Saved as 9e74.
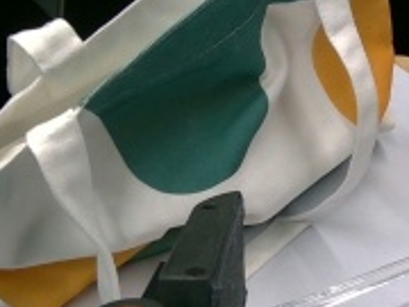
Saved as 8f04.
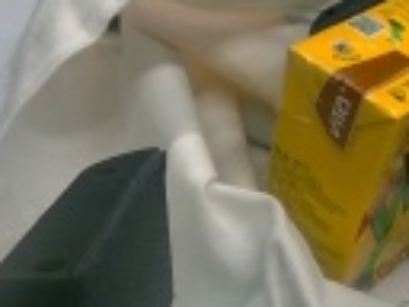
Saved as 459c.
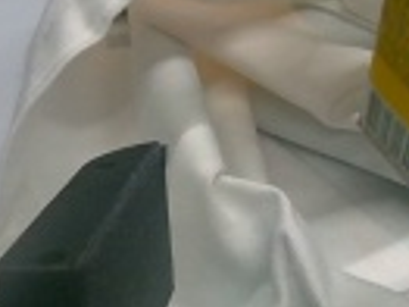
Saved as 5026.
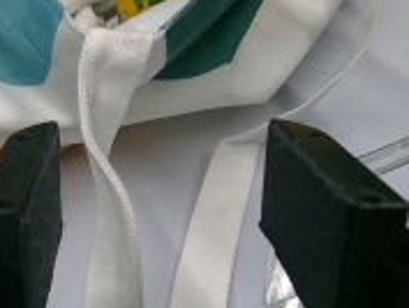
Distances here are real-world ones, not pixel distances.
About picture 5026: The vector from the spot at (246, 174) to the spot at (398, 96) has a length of 12 centimeters.
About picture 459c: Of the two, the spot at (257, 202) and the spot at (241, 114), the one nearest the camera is the spot at (257, 202).
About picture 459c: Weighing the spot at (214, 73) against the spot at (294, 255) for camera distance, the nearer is the spot at (294, 255).
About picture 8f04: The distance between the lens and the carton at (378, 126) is 19 centimeters.
